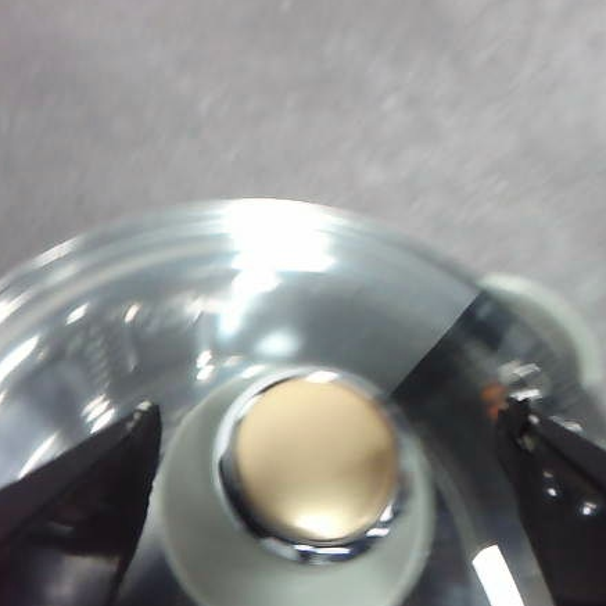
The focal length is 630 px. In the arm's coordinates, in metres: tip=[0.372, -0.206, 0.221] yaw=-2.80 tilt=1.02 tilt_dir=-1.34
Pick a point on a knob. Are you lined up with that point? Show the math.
Knob: pixel (309, 480)
Going straight down, the gripper lands at: (319, 451)
Offset right in the picture ≈ -0.001 m
Offset up in the picture ≈ -0.007 m
Picture right, in the arm's axes = (cos(yaw), sin(yaw)) = (cos(-2.80), sin(-2.80)) = (-0.942, -0.335)
Picture up, in the arm's axes = (-sin(yaw), cos(yaw)) = (0.335, -0.942)
Move = offset right · picture right + offset up · picture up = -0.001 · (-0.942, -0.335) + (-0.007) · (0.335, -0.942) = (-0.001, 0.007) m
Goal = tip + move = (0.372, -0.206) + (-0.001, 0.007) = (0.371, -0.199) m
Distance to move = √((-0.001)² + 0.007²) = 0.007 m
Lined up (within 0.02 m)? 0.007 < 0.02, so yes
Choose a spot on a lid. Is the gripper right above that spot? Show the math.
Lid: pixel (156, 322)
Going straight down, the gripper lands at: (319, 451)
Offset right in the picture ≈ -0.051 m
Offset up in the picture ≈ 0.077 m
Picture right, in the arm's axes = (cos(yaw), sin(yaw)) = (cos(-2.80), sin(-2.80)) = (-0.942, -0.335)
Picture up, in the arm's axes = (-sin(yaw), cos(yaw)) = (0.335, -0.942)
Move = offset right · picture right + offset up · picture up = -0.051 · (-0.942, -0.335) + 0.077 · (0.335, -0.942) = (0.074, -0.055) m
Goal = tip + move = (0.372, -0.206) + (0.074, -0.055) = (0.446, -0.261) m
Distance to move = √(0.074² + (-0.055)²) = 0.092 m
Lined up (within 0.02 m)? 0.092 ≥ 0.02, so no
